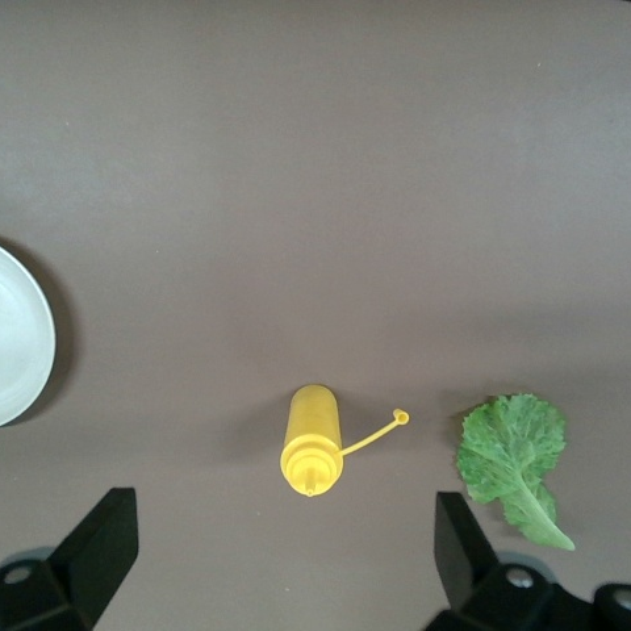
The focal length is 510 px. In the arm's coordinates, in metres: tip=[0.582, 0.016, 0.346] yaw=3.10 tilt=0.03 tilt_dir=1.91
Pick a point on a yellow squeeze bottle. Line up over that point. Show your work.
Yellow squeeze bottle: pixel (313, 454)
Going straight down, the gripper lands at: (306, 329)
Offset right in the picture ~ 0.006 m
Offset up in the picture ~ -0.070 m
Picture right, in the arm's axes = (cos(yaw), sin(yaw)) = (cos(3.10), sin(3.10)) = (-0.999, 0.042)
Picture up, in the arm's axes = (-sin(yaw), cos(yaw)) = (-0.042, -0.999)
Move = offset right * picture right + offset up * picture up = 0.006 * (-0.999, 0.042) + (-0.070) * (-0.042, -0.999) = (-0.003, 0.070) m
Target = tip + move = (0.582, 0.016) + (-0.003, 0.070) = (0.579, 0.086) m
Distance to move = sqrt((-0.003)**2 + 0.070**2) = 0.070 m
Lined up already (within 0.02 m)? 0.070 >= 0.02, so no
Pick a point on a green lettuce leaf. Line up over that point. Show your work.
Green lettuce leaf: pixel (512, 443)
Going straight down, the gripper lands at: (306, 329)
Offset right in the picture ~ 0.206 m
Offset up in the picture ~ -0.118 m
Picture right, in the arm's axes = (cos(yaw), sin(yaw)) = (cos(3.10), sin(3.10)) = (-0.999, 0.042)
Picture up, in the arm's axes = (-sin(yaw), cos(yaw)) = (-0.042, -0.999)
Move = offset right * picture right + offset up * picture up = 0.206 * (-0.999, 0.042) + (-0.118) * (-0.042, -0.999) = (-0.201, 0.127) m
Target = tip + move = (0.582, 0.016) + (-0.201, 0.127) = (0.381, 0.143) m
Distance to move = sqrt((-0.201)**2 + 0.127**2) = 0.238 m
Lined up already (within 0.02 m)? 0.238 >= 0.02, so no
